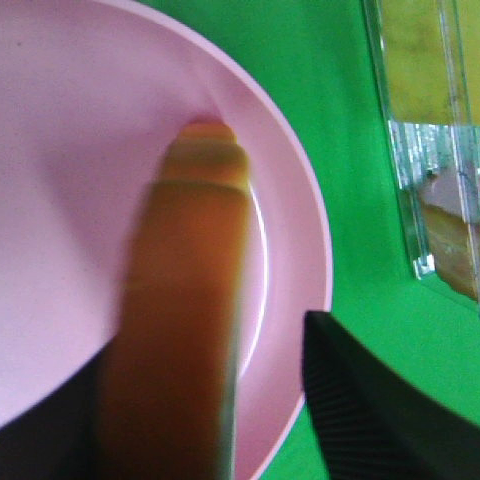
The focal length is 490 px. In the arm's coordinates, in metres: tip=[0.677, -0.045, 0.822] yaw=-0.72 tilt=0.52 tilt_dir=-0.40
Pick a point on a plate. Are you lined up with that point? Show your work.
Plate: pixel (47, 109)
Spot straight below the gripper: (125, 261)
Error right in the image ~ -0.026 m
Error up in the image ~ 0.056 m
Image right, in the arm's axes = (cos(yaw), sin(yaw)) = (cos(-0.72), sin(-0.72)) = (0.752, -0.659)
Image up, in the arm's axes = (-sin(yaw), cos(yaw)) = (0.659, 0.752)
Move = error right * image right + error up * image up = -0.026 * (0.752, -0.659) + 0.056 * (0.659, 0.752) = (0.017, 0.059) m
New position = tip + move = (0.677, -0.045) + (0.017, 0.059) = (0.694, 0.014) m
Length of the move = sqrt(0.017**2 + 0.059**2) = 0.061 m
Lined up (within 0.02 m)? 0.061 >= 0.02, so no
